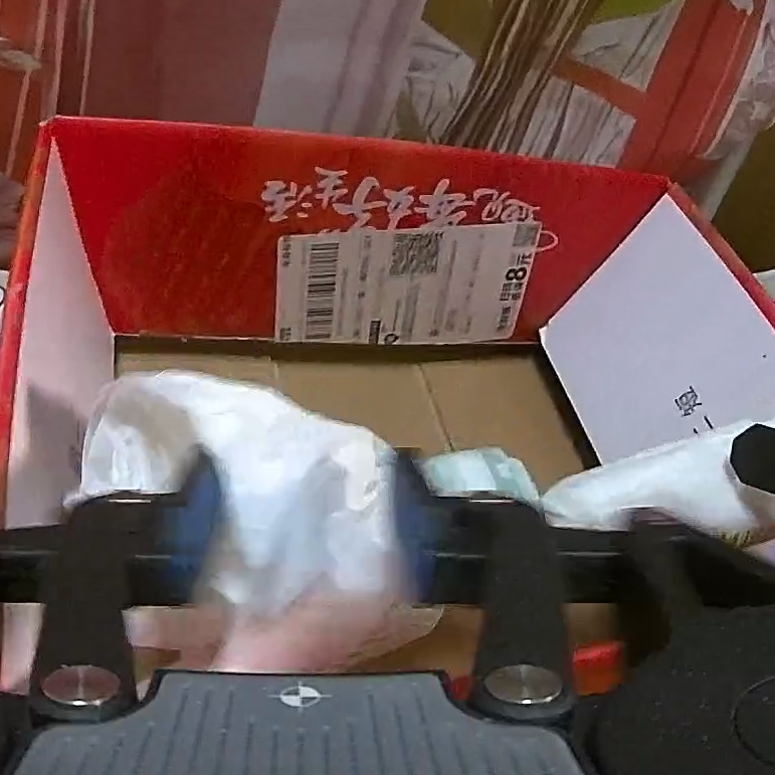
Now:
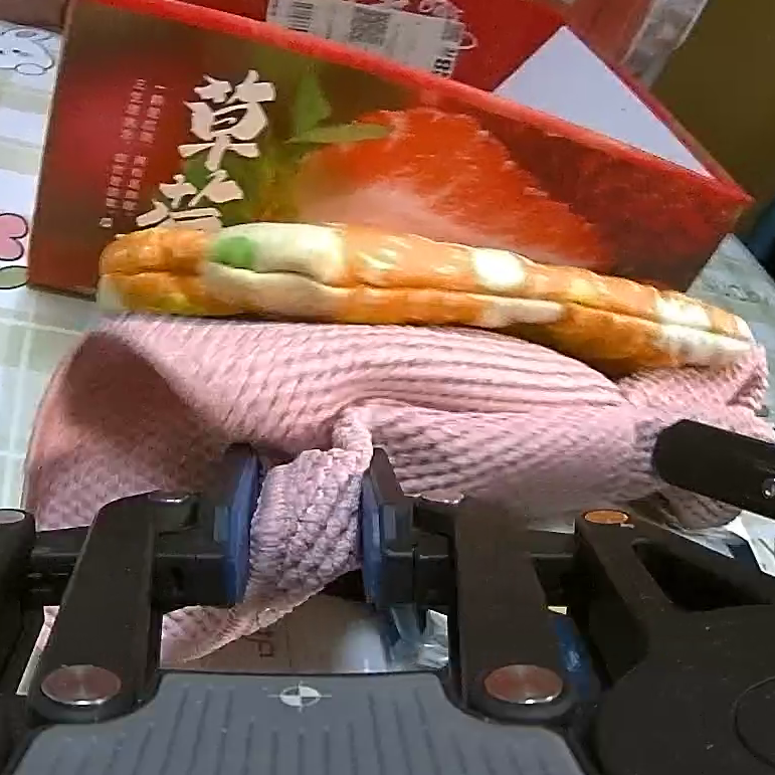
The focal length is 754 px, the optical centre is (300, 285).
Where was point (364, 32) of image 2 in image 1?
[410, 262]
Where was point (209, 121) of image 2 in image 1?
hidden
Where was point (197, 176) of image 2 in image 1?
out of view
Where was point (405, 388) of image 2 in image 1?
out of view
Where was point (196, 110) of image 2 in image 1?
hidden
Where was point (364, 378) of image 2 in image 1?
out of view
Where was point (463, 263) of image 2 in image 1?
out of view
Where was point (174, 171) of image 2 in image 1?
out of view
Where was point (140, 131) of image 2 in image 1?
out of view
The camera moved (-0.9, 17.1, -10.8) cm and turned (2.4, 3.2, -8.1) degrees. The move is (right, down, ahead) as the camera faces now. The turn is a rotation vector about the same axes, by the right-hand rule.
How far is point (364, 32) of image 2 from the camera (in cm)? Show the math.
In image 1: (410, 262)
Lens distortion: too large to triangulate
Depth by eye ~ 45.9 cm
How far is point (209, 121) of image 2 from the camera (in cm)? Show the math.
In image 1: hidden, so can't triangulate
Depth by eye ~ 25.2 cm
